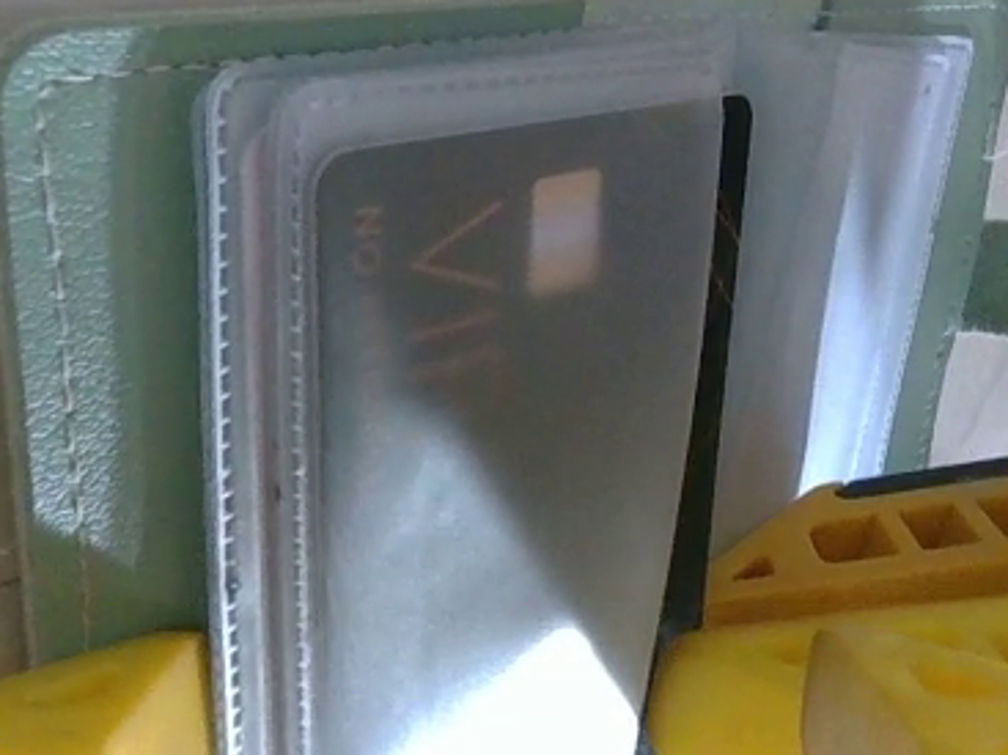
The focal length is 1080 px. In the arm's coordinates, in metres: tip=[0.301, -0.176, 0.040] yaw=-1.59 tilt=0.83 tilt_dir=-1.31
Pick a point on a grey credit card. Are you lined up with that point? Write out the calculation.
Grey credit card: pixel (490, 358)
Going straight down, the gripper lands at: (430, 644)
Gap right in the picture ≈ 0.006 m
Gap up in the picture ≈ 0.026 m
Picture right, in the arm's axes = (cos(yaw), sin(yaw)) = (cos(-1.59), sin(-1.59)) = (-0.019, -1.000)
Picture up, in the arm's axes = (-sin(yaw), cos(yaw)) = (1.000, -0.019)
Move = gap right × picture right + gap up × picture up = 0.006 × (-0.019, -1.000) + 0.026 × (1.000, -0.019) = (0.026, -0.006) m
Target = tip + move = (0.301, -0.176) + (0.026, -0.006) = (0.327, -0.182) m
Length of the move = √(0.026² + (-0.006)²) = 0.027 m
Lined up (within 0.02 m)? 0.027 ≥ 0.02, so no
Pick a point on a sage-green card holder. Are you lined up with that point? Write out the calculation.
Sage-green card holder: pixel (94, 333)
Going straight down, the gripper lands at: (430, 644)
Gap right in the picture ≈ -0.025 m
Gap up in the picture ≈ 0.034 m
Picture right, in the arm's axes = (cos(yaw), sin(yaw)) = (cos(-1.59), sin(-1.59)) = (-0.019, -1.000)
Picture up, in the arm's axes = (-sin(yaw), cos(yaw)) = (1.000, -0.019)
Move = gap right × picture right + gap up × picture up = -0.025 × (-0.019, -1.000) + 0.034 × (1.000, -0.019) = (0.034, 0.024) m
Target = tip + move = (0.301, -0.176) + (0.034, 0.024) = (0.335, -0.152) m
Length of the move = √(0.034² + 0.024²) = 0.042 m
Lined up (within 0.02 m)? 0.042 ≥ 0.02, so no
